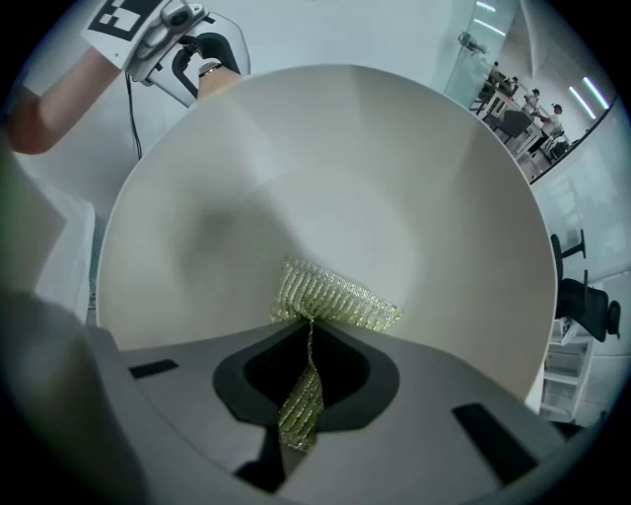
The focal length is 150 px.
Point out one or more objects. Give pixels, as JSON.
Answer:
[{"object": "yellow-green mesh scrubber", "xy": [335, 296]}]

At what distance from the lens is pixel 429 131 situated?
0.575 feet
